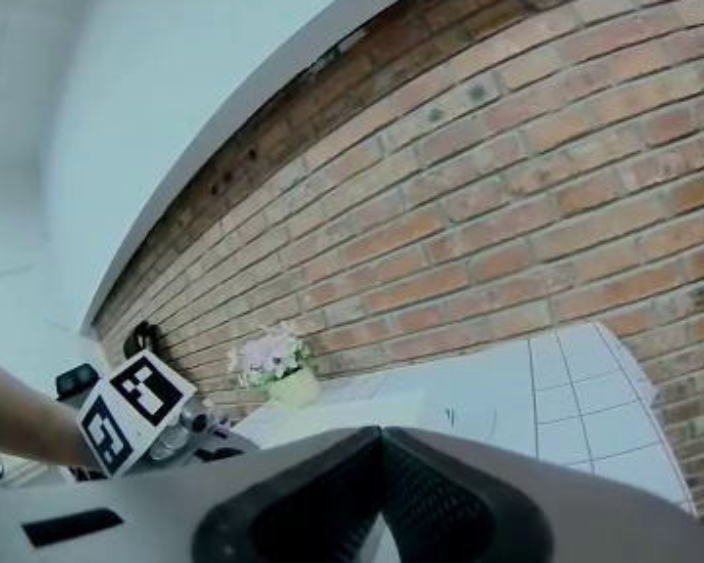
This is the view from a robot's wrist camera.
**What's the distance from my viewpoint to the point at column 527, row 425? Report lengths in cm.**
29.1 centimeters

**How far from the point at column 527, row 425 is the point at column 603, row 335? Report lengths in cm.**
22.4 centimeters

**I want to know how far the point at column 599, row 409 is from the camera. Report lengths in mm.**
245 millimeters

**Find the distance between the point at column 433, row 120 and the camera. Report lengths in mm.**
497 millimeters

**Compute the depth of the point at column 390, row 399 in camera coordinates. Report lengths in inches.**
13.9 inches

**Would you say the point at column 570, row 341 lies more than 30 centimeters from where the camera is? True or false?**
True

